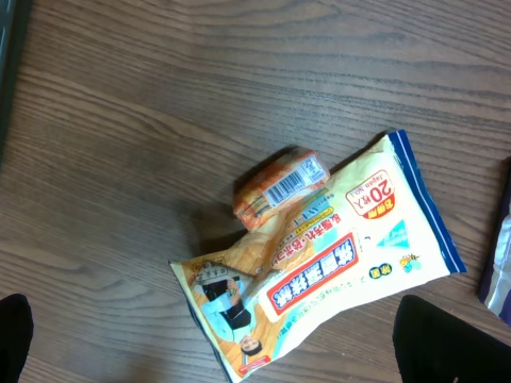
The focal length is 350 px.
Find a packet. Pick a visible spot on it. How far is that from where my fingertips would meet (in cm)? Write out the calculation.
Where the fingertips would meet: at (203, 314), depth ≈ 9.5 cm
Packet: at (356, 245), depth ≈ 28.3 cm
Forward = object depth - fingertip depth = 28.3 - 9.5 = 18.8 cm
Right of the fingertips ≈ 12.3 cm
Down from the fingertips ≈ 1.0 cm
Straight-line distance = √(forward² + right² + down²) = √(18.8² + 12.3² + 1.0²) = 22.5 cm
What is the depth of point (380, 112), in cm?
28.8
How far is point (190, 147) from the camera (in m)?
0.304
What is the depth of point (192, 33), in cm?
28.6
